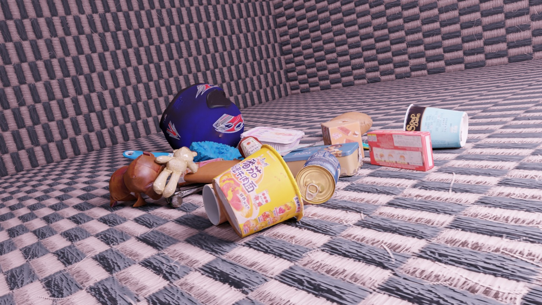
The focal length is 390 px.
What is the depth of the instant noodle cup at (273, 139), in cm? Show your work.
Edge pixels: (240, 135), (299, 142)
Real size: about 18.4 cm
Size in pixels = sqrt((299 - 240)^2 + (142 - 135)^2) = 59 px
Distance from the camera = focal length * real size / size in pixels = 390 * 18.4 / 59 = 121.6 cm
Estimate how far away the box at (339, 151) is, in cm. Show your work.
Edge pixels: (287, 165), (361, 158)
Real size: about 17.2 cm
Size in pixels = sqrt((361 - 287)^2 + (165 - 158)^2) = 74 px
Distance from the camera = focal length * real size / size in pixels = 390 * 17.2 / 74 = 90.6 cm
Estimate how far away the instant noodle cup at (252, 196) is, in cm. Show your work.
Edge pixels: (262, 145), (299, 219)
Real size: about 13.9 cm
Size in pixels = sqrt((299 - 262)^2 + (219 - 145)^2) = 83 px
Distance from the camera = focal length * real size / size in pixels = 390 * 13.9 / 83 = 65.3 cm
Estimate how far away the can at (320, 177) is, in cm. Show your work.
Edge pixels: (318, 151), (318, 204)
Real size: about 10.3 cm
Size in pixels = 204 - 151 = 53 px
Distance from the camera = focal length * real size / size in pixels = 390 * 10.3 / 53 = 75.8 cm
